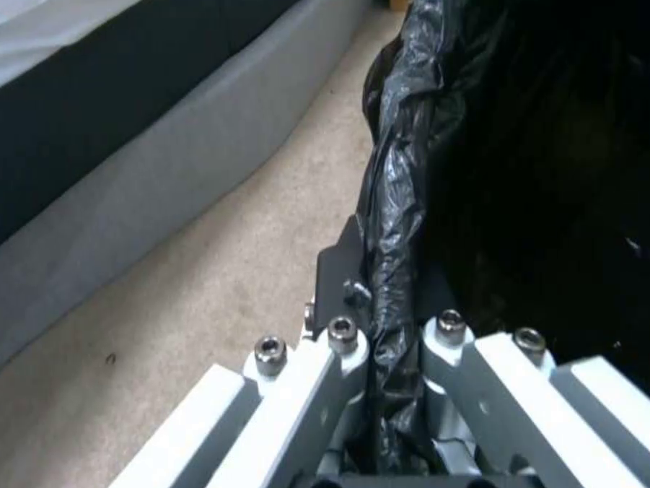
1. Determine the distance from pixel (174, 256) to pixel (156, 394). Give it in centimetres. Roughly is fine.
22 cm
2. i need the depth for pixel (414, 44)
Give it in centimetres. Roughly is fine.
12 cm
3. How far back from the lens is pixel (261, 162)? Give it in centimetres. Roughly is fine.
78 cm
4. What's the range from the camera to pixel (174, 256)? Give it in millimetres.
660 mm
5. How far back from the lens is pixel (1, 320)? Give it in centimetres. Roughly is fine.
54 cm
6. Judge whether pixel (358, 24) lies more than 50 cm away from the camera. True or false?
true
